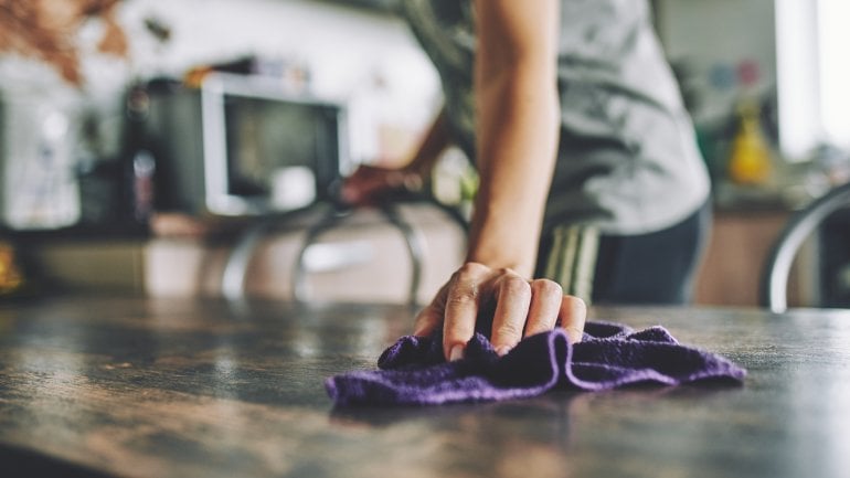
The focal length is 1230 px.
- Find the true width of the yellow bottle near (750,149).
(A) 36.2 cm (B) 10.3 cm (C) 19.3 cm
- (B) 10.3 cm
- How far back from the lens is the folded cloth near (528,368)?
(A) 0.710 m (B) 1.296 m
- (A) 0.710 m
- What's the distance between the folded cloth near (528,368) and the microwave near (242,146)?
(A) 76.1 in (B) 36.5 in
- (A) 76.1 in
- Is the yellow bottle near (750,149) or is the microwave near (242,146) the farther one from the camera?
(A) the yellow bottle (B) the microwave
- (A) the yellow bottle
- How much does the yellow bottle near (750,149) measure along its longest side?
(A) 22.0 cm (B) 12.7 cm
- (A) 22.0 cm
